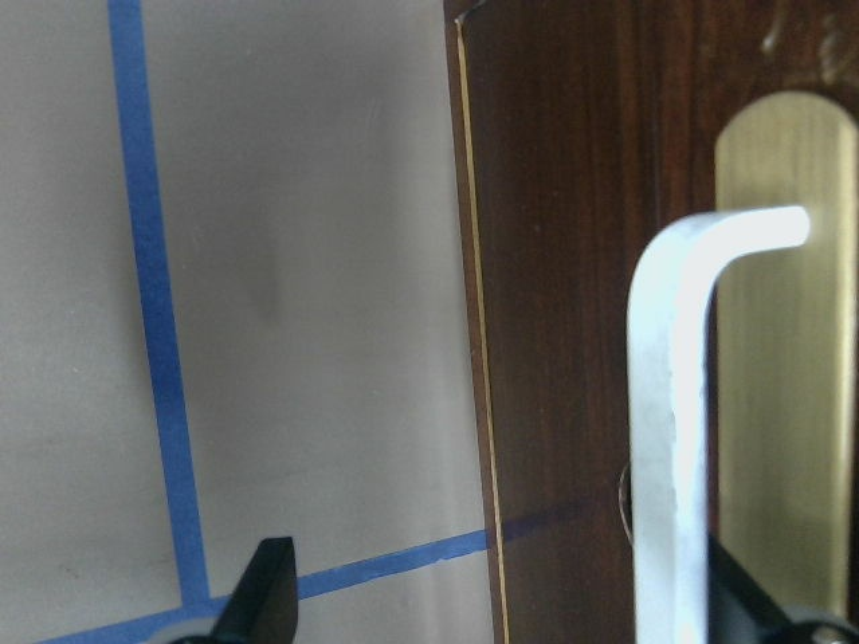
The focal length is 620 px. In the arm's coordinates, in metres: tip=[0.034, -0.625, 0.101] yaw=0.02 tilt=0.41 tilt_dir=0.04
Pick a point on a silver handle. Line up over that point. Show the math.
Silver handle: at (665, 430)
Where the gripper would land: (364, 442)
Offset right in the image ≈ 0.010 m
Offset up in the image ≈ 0.043 m
Image right, in the arm's axes = (cos(yaw), sin(yaw)) = (cos(0.02), sin(0.02)) = (1.000, 0.020)
Image up, in the arm's axes = (-sin(yaw), cos(yaw)) = (-0.020, 1.000)
Move = offset right × image right + offset up × image up = 0.010 × (1.000, 0.020) + 0.043 × (-0.020, 1.000) = (0.009, 0.043) m
Goal = tip + move = (0.034, -0.625) + (0.009, 0.043) = (0.043, -0.582) m
Distance to move = √(0.009² + 0.043²) = 0.044 m
Lined up before the move (within 0.02 m)? 0.044 ≥ 0.02, so no
